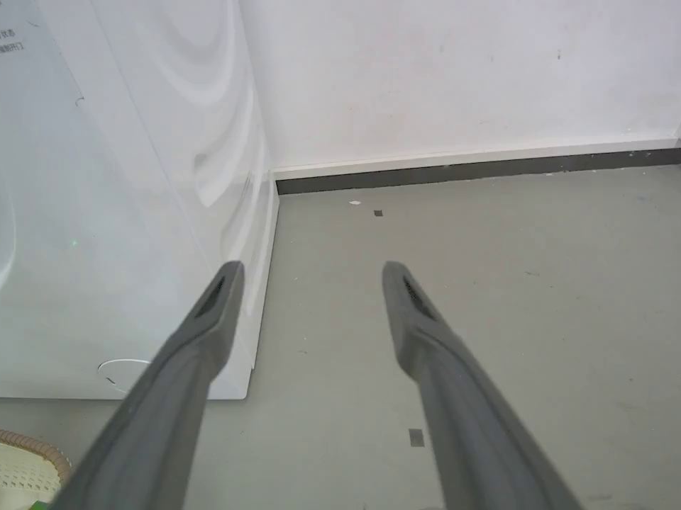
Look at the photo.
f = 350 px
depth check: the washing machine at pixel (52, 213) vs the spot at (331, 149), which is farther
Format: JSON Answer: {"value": "spot at (331, 149)"}
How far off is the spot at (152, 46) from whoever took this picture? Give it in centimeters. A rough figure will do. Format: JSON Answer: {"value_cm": 26}
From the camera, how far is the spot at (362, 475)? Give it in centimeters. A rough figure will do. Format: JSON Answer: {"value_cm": 41}
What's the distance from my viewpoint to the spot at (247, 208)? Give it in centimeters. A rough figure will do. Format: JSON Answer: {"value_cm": 52}
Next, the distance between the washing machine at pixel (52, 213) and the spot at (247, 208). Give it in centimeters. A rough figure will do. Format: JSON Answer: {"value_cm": 30}
